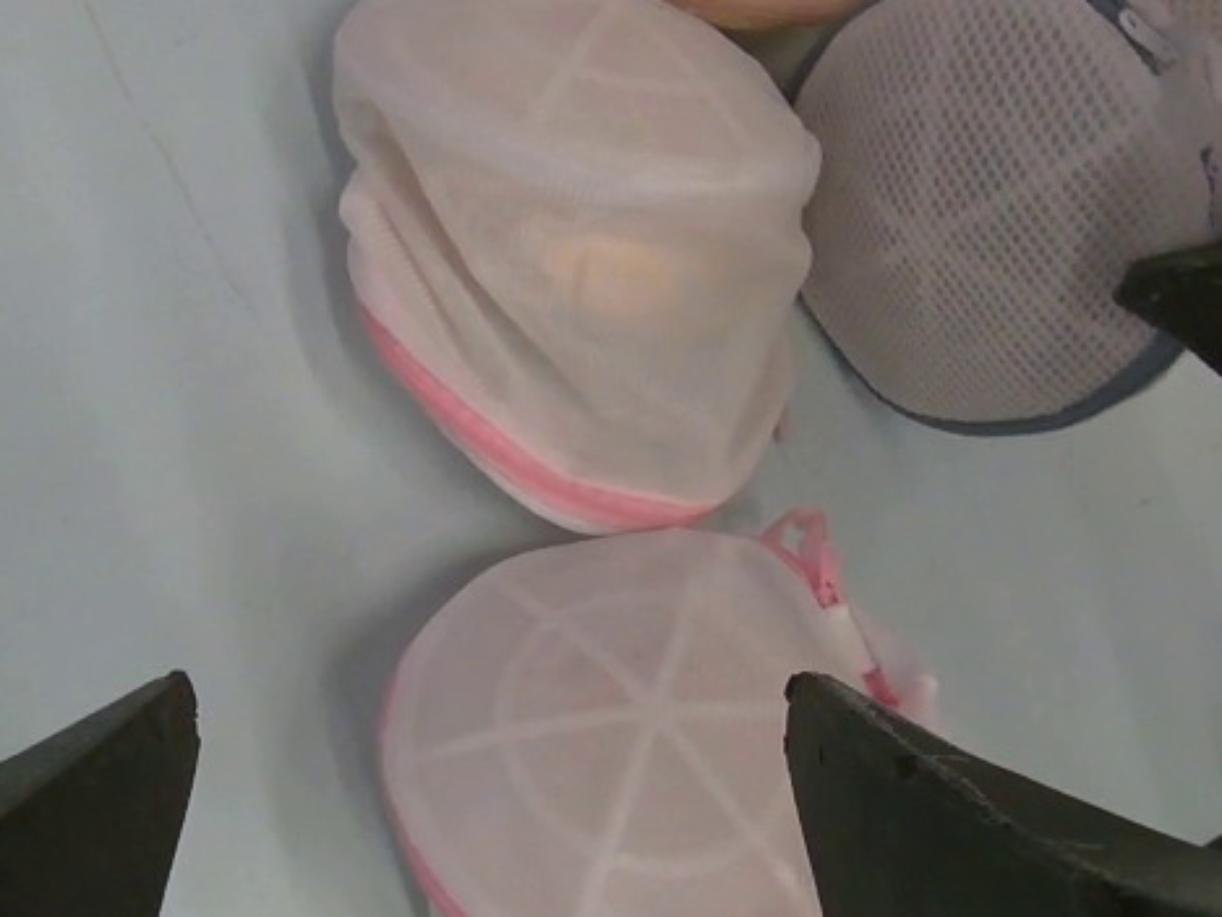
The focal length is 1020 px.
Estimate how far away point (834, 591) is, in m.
0.334
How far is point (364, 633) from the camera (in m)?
0.344
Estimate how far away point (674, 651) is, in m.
0.307
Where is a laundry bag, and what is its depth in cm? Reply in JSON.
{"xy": [578, 192], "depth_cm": 29.1}
